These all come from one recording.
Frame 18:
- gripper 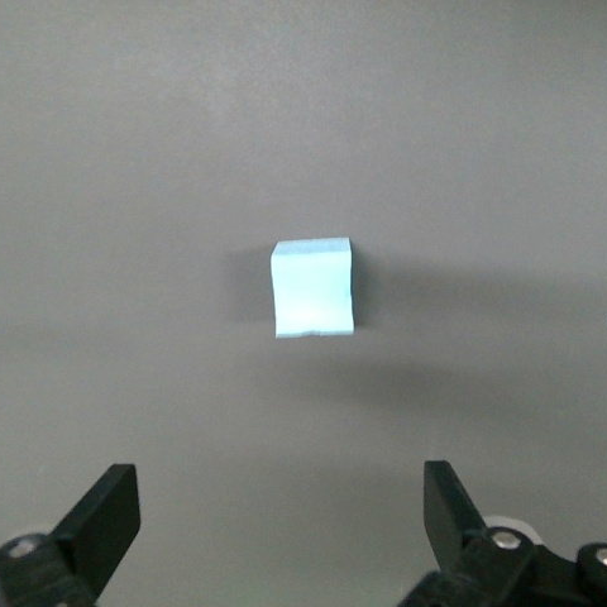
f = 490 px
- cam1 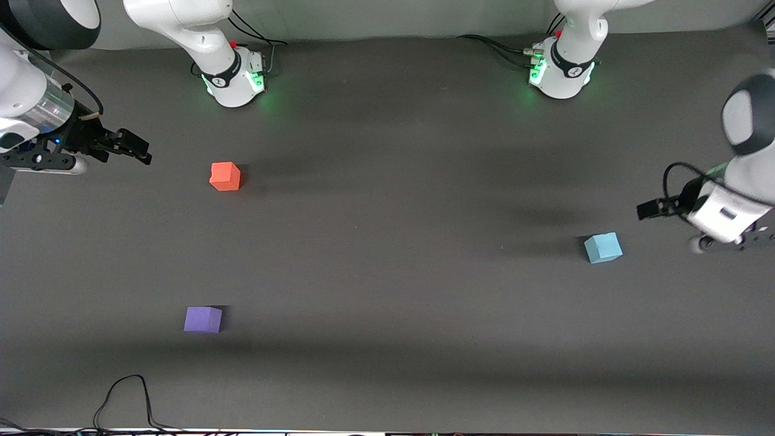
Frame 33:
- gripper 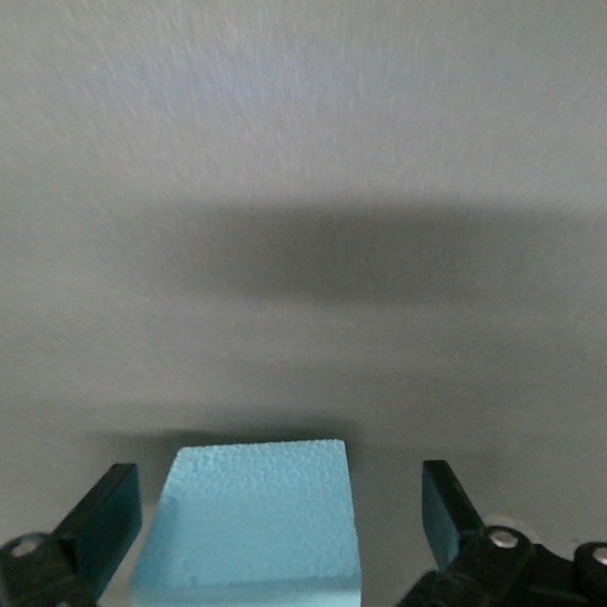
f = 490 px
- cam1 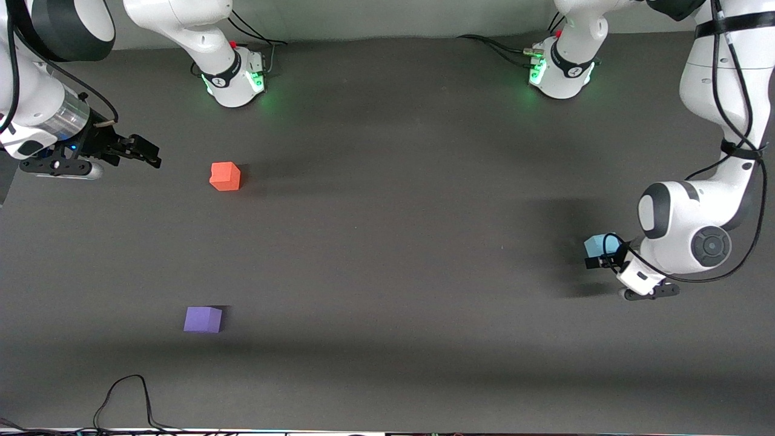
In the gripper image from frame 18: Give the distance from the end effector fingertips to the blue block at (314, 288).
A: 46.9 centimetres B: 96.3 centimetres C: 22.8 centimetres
C: 22.8 centimetres
